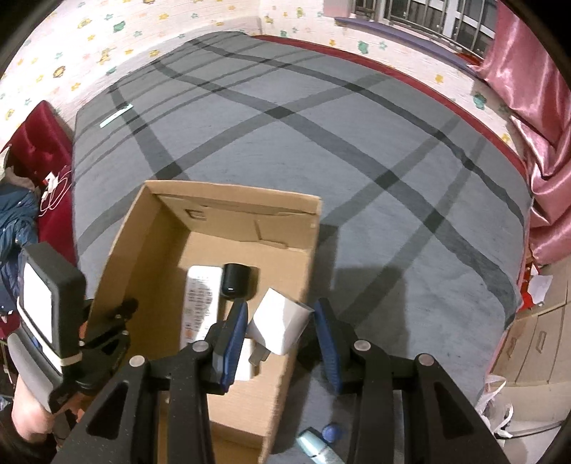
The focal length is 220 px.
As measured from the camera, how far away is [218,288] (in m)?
0.260

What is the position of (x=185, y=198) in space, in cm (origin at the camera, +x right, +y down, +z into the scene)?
(-11.7, -5.9, 24.3)

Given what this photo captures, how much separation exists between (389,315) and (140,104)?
3.340ft

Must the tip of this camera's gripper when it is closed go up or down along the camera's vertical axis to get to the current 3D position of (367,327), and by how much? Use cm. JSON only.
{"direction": "down", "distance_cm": 6.5}

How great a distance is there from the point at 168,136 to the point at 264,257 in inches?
16.99

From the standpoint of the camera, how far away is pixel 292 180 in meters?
0.366

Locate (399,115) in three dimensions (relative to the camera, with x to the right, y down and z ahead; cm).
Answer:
(32.4, -36.4, 46.2)

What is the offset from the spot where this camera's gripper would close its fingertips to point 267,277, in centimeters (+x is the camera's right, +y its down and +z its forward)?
(-2.0, 0.3, 15.9)

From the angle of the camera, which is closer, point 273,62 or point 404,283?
point 404,283

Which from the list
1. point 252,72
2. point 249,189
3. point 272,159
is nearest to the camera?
point 249,189

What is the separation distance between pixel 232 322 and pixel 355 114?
562 mm

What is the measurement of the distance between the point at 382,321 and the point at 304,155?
1.042ft

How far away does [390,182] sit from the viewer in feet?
1.178

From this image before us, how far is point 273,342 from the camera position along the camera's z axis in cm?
10.6

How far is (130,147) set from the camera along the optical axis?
457 millimetres

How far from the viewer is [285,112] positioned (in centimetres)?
46.8

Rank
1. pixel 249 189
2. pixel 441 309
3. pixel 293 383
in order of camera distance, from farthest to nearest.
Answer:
pixel 441 309
pixel 293 383
pixel 249 189

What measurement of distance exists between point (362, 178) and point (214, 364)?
0.380m

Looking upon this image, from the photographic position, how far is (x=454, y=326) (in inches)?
9.16

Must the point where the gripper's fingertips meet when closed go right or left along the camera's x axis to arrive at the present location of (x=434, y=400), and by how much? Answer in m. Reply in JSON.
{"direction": "right", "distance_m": 0.046}

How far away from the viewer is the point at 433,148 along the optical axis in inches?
15.90

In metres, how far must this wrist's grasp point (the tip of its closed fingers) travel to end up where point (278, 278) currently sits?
0.158

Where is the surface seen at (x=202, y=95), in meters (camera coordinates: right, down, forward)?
(-0.263, -0.503, 0.565)

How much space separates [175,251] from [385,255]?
0.315 m

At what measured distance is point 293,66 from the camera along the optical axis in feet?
2.048

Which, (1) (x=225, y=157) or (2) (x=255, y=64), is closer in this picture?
(1) (x=225, y=157)

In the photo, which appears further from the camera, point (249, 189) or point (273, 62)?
point (273, 62)
